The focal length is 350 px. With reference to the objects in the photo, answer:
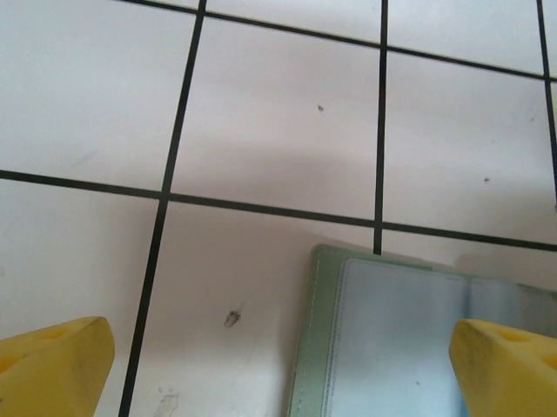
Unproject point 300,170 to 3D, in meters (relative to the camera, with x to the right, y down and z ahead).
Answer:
(0.011, -0.019, 0.165)

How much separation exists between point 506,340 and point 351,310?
3.11 inches

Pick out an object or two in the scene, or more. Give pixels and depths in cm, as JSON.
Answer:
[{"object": "wallet", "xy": [396, 340], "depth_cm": 15.2}]

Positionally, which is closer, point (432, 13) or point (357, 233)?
point (357, 233)

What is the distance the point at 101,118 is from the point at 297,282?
0.383 ft

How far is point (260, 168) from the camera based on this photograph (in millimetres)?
162

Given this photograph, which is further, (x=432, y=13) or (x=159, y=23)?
(x=432, y=13)

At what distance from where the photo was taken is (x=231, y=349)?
0.468 feet

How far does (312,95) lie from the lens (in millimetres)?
175

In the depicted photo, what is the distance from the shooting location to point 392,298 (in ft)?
0.51

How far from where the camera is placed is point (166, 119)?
0.531 ft

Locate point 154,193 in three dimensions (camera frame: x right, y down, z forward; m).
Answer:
(-0.055, -0.008, 0.153)

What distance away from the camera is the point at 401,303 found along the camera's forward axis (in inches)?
6.15

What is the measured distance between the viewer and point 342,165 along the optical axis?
0.552 ft

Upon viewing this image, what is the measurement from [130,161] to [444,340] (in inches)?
6.46

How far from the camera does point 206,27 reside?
0.578ft

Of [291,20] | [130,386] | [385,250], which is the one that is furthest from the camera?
[291,20]

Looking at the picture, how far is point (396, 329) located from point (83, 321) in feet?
0.41
